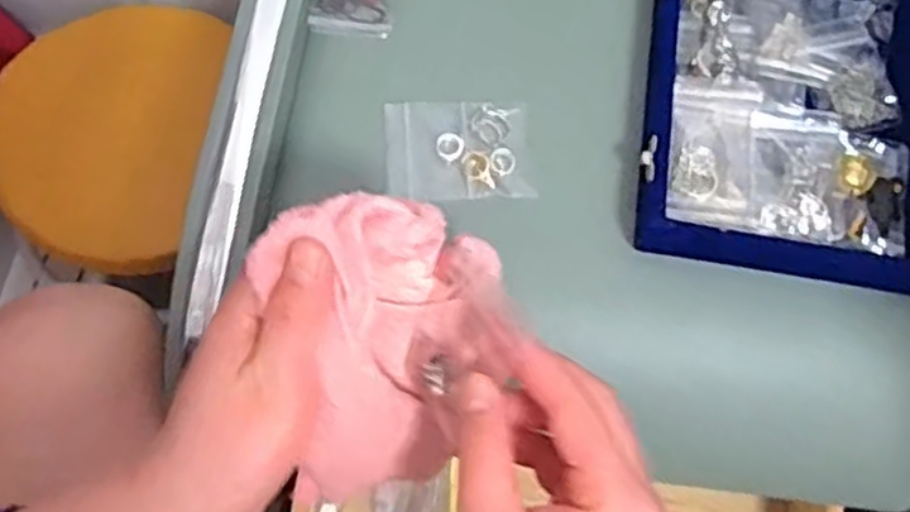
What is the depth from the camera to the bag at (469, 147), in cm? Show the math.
Edges: (386, 152), (525, 152)
Real size across the view ≈ 7.6 cm
Size in the image = 525 - 386 = 139 px
Focal length ≈ 880 px
Depth = focal length × real size / size in the image = 880 × 7.6 / 139 = 48.1 cm
